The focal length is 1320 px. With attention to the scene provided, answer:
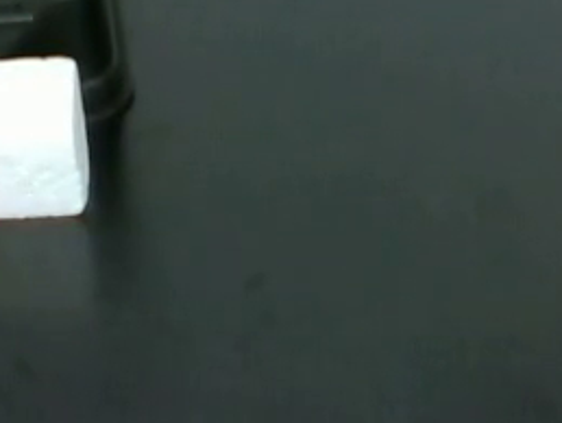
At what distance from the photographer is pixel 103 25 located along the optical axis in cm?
41.7

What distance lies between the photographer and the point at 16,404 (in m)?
0.33

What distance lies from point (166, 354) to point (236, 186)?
2.60 inches

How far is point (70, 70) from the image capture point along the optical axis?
14.81 inches

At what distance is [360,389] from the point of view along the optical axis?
332 mm

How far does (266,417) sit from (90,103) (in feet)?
0.42

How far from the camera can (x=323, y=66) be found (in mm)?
428

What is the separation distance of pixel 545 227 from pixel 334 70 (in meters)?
0.09

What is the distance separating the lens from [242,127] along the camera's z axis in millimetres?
406

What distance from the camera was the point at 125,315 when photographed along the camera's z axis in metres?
0.35

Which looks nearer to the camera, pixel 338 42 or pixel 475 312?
pixel 475 312

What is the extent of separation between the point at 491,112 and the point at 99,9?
0.13 meters

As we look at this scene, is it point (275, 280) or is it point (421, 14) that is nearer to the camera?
point (275, 280)

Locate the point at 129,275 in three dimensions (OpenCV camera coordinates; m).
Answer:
(-0.041, 0.018, 0.360)

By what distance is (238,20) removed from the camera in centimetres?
44.7

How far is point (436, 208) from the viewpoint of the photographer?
14.97 inches

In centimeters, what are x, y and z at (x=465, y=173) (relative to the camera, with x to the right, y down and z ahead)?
(5.5, -1.1, 39.1)

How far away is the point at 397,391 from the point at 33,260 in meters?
0.11

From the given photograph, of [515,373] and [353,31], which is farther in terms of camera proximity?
[353,31]

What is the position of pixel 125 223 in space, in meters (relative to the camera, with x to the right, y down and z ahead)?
(-0.044, 0.003, 0.375)

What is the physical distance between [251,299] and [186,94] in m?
0.09
